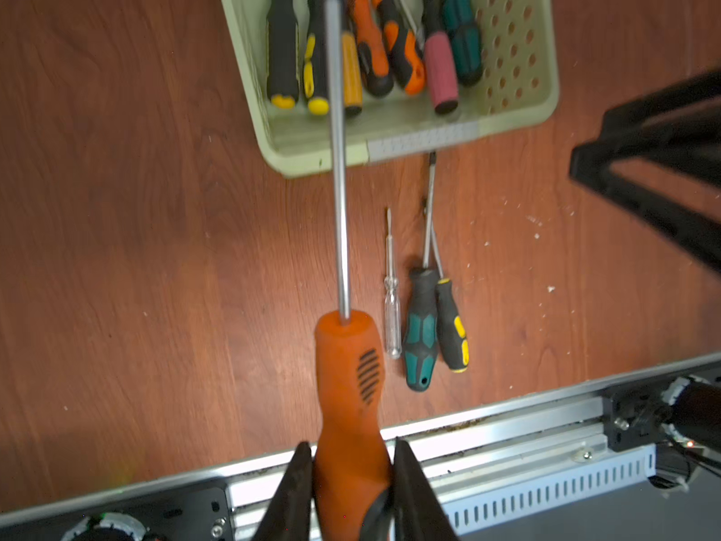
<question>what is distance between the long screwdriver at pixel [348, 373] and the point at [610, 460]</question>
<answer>45.0 cm</answer>
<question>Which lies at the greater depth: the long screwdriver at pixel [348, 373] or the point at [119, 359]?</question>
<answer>The more distant is the point at [119, 359].</answer>
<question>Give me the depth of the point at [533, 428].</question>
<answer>Around 33.5 cm.</answer>
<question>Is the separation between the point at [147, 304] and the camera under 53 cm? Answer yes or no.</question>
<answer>yes</answer>
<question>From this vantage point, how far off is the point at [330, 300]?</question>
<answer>I'd say 27.6 cm.</answer>
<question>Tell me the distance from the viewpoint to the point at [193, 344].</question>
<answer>The point at [193, 344] sits about 25.8 cm away.</answer>
